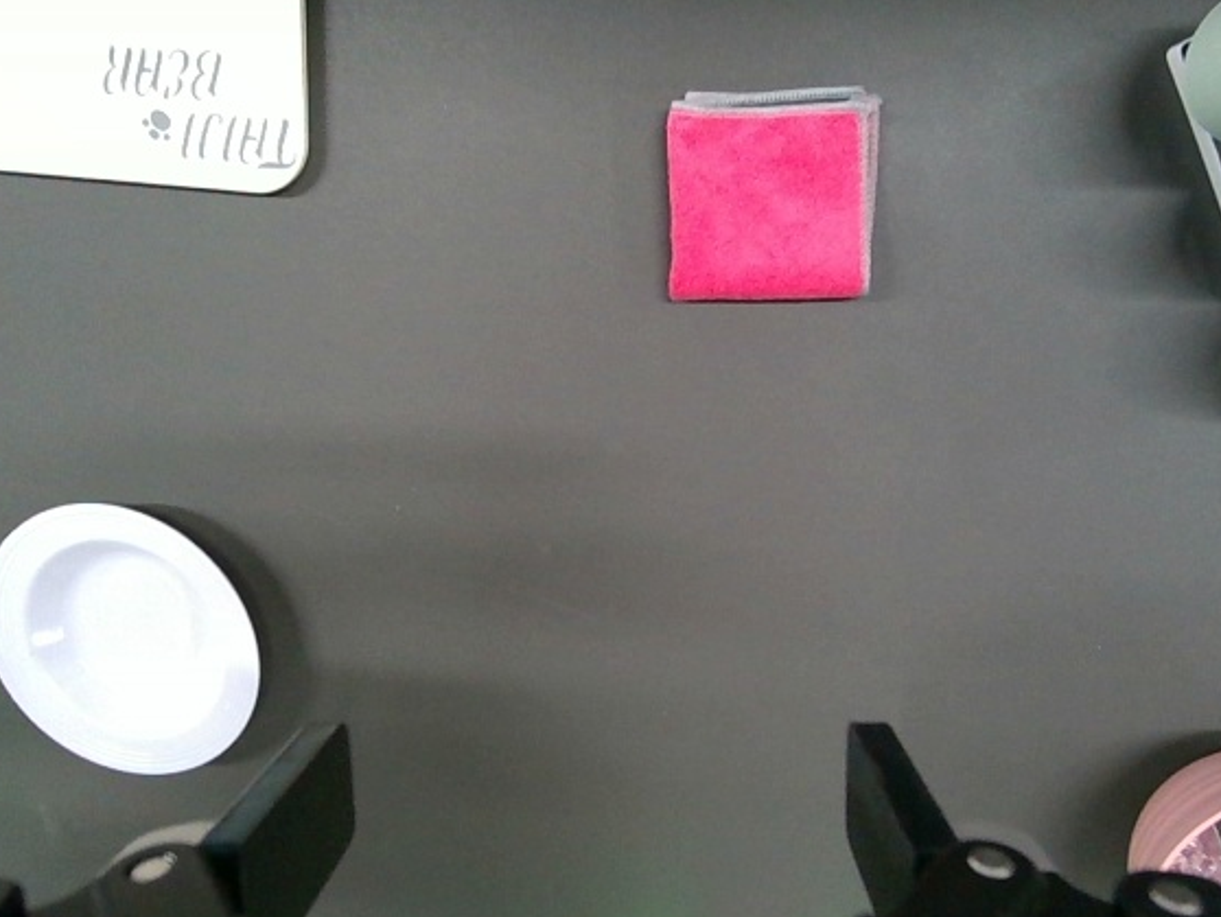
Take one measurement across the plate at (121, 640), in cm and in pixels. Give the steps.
Actual span ≈ 22.2 cm
Edge pixels: (13, 531), (229, 748)
Span in the image = sqrt((229 - 13)^2 + (748 - 531)^2) = 306 px
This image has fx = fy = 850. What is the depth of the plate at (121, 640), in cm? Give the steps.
Depth = focal length * actual span / span in the image = 850 * 22.2 / 306 = 61.7 cm
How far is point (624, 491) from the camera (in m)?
0.578
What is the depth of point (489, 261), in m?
0.550
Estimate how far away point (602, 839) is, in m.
0.649
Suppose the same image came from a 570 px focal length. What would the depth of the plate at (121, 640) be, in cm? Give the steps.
Depth = focal length * actual span / span in the image = 570 * 22.2 / 306 = 41.4 cm
